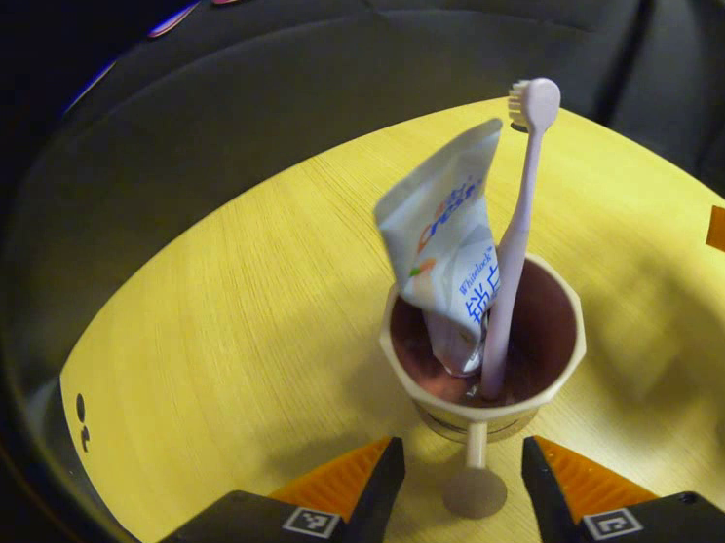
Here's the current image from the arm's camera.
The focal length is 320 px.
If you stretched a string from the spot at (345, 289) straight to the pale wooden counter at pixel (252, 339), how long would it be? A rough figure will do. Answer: 4 in
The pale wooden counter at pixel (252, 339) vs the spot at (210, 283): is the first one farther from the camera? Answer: no
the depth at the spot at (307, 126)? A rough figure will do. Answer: 14 in
